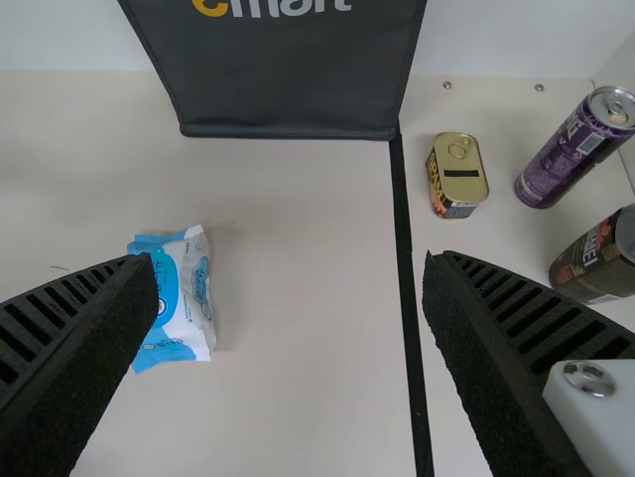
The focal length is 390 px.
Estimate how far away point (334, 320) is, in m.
0.43
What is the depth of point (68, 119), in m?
0.55
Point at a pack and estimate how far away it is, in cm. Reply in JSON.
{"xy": [179, 298], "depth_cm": 38.4}
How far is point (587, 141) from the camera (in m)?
0.38
